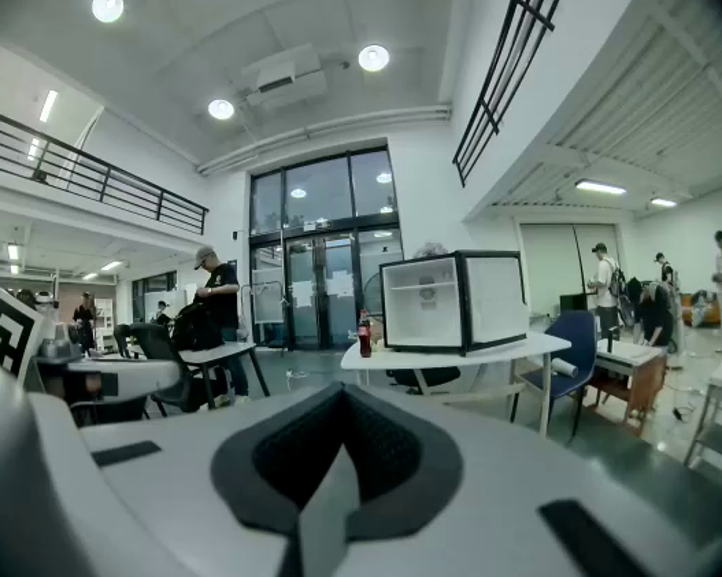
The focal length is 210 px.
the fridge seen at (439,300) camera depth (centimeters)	119
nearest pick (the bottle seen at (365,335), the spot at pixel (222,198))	bottle seen at (365,335)
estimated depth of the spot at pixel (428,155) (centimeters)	380
